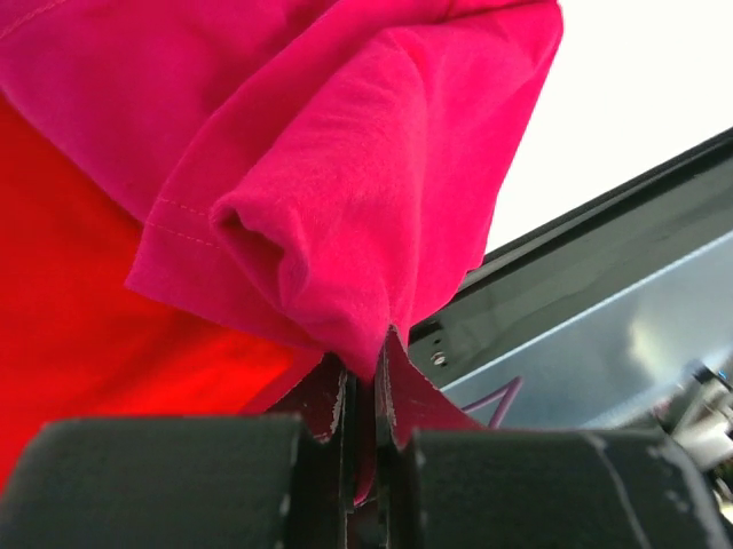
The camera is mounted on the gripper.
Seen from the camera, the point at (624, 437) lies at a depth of 3 centimetres.
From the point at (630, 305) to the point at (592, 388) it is 17 centimetres.
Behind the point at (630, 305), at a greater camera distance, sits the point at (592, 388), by 11 centimetres.
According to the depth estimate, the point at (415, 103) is 16 centimetres from the camera.
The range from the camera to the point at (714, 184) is 40 centimetres.
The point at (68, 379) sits 21 centimetres from the camera.
